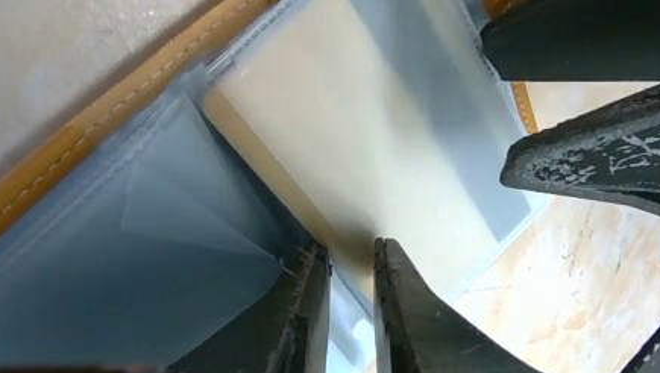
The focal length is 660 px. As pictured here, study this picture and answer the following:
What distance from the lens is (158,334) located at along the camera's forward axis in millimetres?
126

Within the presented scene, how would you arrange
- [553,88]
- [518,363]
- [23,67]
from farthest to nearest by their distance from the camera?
[553,88] > [23,67] > [518,363]

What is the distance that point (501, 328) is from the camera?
22.3cm

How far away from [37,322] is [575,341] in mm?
217

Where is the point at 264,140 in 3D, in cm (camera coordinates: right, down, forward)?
(-1.2, -0.9, 12.6)

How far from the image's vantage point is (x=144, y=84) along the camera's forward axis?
11.7 cm

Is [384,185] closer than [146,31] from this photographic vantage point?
No

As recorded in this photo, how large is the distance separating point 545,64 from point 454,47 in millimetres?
22

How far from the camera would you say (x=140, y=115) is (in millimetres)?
116

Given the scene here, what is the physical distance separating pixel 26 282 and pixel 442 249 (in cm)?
9.1

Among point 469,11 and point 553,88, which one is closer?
point 469,11

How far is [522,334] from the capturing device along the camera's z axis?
0.766ft

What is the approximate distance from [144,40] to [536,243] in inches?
6.13

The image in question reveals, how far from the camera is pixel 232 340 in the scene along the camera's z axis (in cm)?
8.9

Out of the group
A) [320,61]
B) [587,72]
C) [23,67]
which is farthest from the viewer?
[587,72]

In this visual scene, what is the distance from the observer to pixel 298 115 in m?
0.128

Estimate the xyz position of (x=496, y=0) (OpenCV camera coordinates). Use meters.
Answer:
(0.044, -0.049, 0.171)

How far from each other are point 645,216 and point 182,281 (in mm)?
223

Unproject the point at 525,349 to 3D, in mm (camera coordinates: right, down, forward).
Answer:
(71, 59, 238)

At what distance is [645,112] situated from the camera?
4.44 inches

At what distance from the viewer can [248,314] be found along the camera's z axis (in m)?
0.099

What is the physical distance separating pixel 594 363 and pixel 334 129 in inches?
8.16

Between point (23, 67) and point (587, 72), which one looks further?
point (587, 72)
